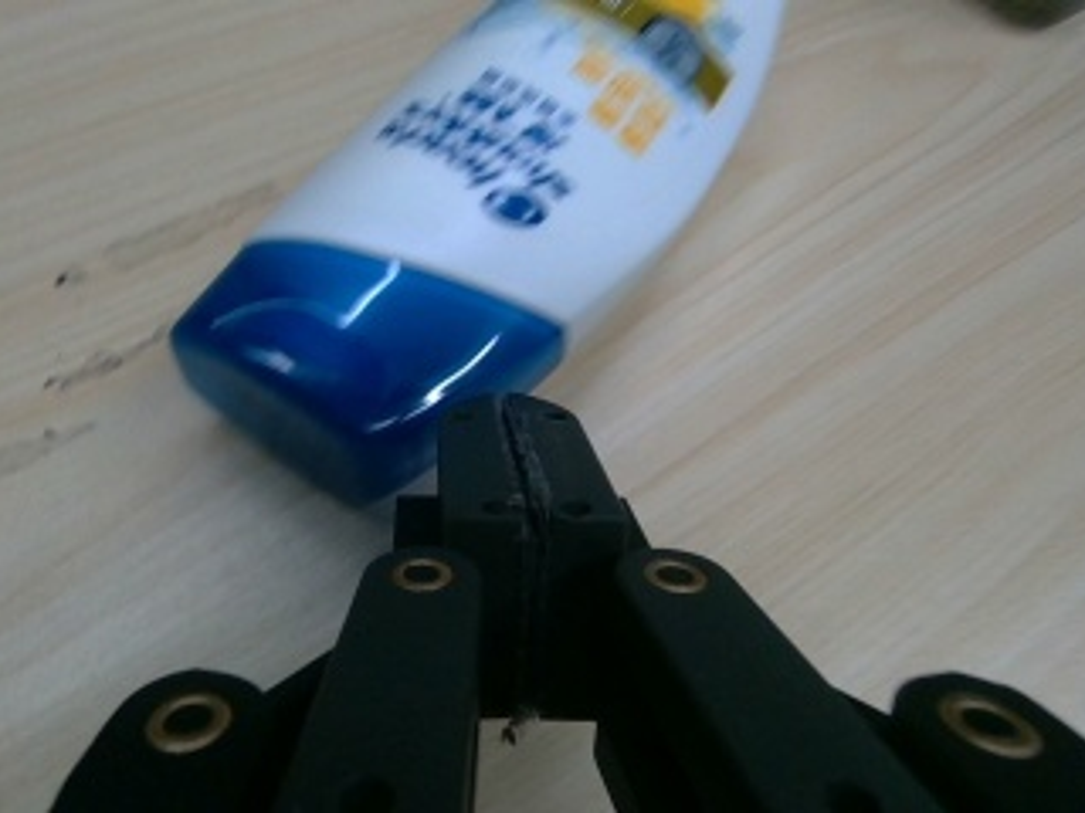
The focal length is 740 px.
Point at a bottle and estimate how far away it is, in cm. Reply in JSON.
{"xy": [439, 262], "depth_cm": 11.4}
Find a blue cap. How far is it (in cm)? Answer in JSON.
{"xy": [333, 343], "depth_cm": 10.9}
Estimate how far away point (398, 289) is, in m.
0.11
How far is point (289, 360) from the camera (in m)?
0.11
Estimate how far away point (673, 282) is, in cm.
15.6
